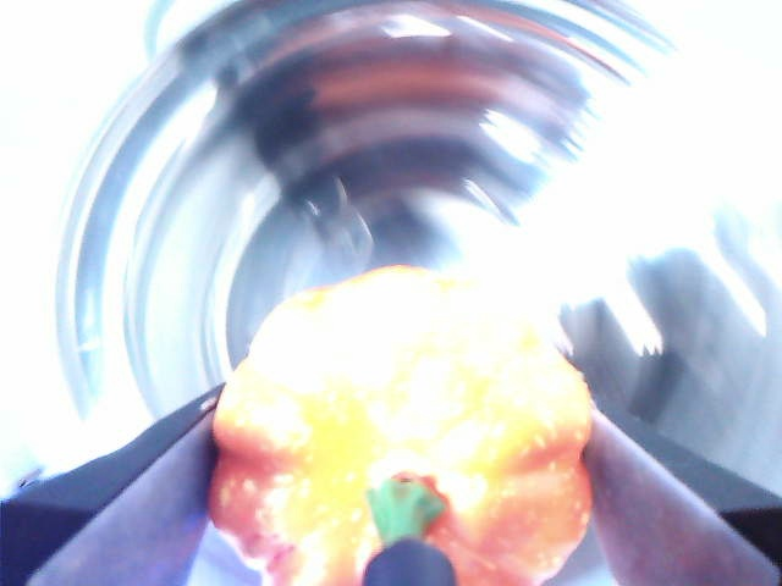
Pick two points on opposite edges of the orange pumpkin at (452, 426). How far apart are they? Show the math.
Physical size ~ 7.6 cm
Endpoints: (214, 426), (589, 426)
Apparent size = 589 - 214 = 375 px
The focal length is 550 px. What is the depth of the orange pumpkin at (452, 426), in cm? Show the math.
Distance = focal length * physical size / apparent size = 550 * 7.6 / 375 = 11.1 cm
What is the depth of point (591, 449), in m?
0.117
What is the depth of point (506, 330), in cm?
11.3
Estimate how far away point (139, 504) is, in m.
0.091
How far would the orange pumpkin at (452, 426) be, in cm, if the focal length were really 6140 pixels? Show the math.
Distance = focal length * physical size / apparent size = 6140 * 7.6 / 375 = 124.4 cm
